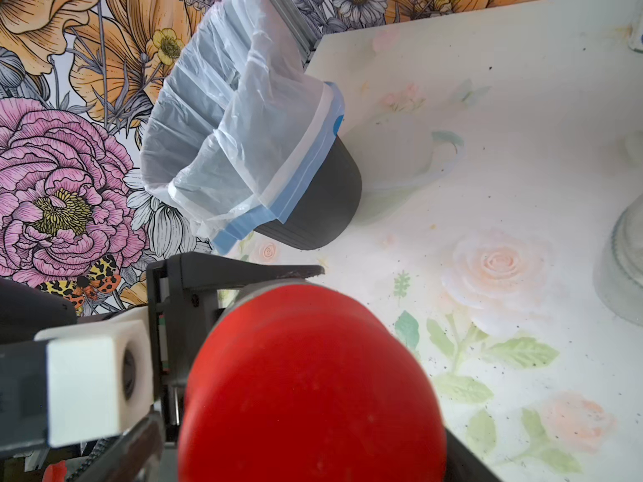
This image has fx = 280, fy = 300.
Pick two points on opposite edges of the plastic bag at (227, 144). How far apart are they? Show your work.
Actual size ≈ 21.0 cm
Edges: (183, 214), (294, 41)
Size in the image = √((294 - 183)² + (214 - 41)²) = 206 px
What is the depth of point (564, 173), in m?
0.308
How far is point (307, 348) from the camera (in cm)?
6.1
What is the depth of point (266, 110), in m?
0.260
